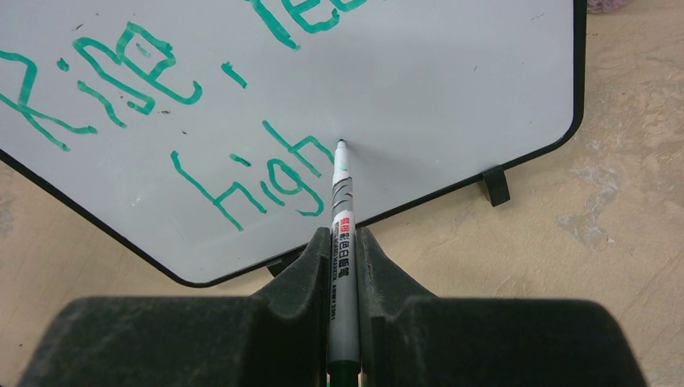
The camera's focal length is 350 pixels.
(1) When you look at this photo, can you tell me which of the two, the spot at (153, 164) or the spot at (104, 34), is positioned farther away from the camera that took it? Reply in plain English.
Solution: My answer is the spot at (153, 164).
(2) When you look at this photo, can you tell me which of the two, the spot at (100, 312) or the spot at (262, 48), is positioned farther away from the camera that took it? Reply in plain English.
Solution: My answer is the spot at (262, 48).
(3) When you look at this photo, can you tell me which of the two, the spot at (146, 119) or the spot at (296, 164), is positioned farther away from the camera that took it? Reply in plain English.
Solution: My answer is the spot at (296, 164).
(4) Estimate depth: the spot at (126, 24). Reply in plain English.
Solution: 148 millimetres.
(5) how far the spot at (100, 312) from the spot at (146, 119)
Reply in plain English.
Solution: The distance is about 171 millimetres.
